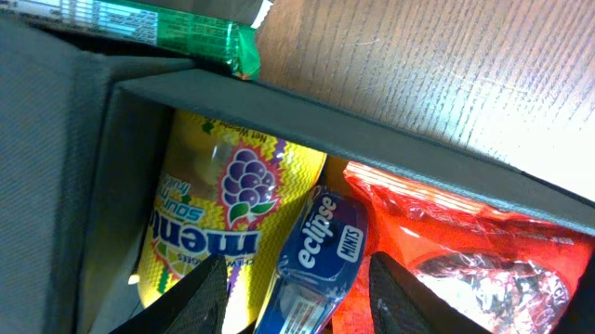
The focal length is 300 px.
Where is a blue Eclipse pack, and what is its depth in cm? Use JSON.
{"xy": [321, 255], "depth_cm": 8.9}
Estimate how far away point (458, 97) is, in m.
0.150
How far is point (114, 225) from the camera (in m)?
0.086
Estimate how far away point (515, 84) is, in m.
0.150
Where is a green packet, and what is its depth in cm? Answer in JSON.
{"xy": [216, 40], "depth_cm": 11.6}
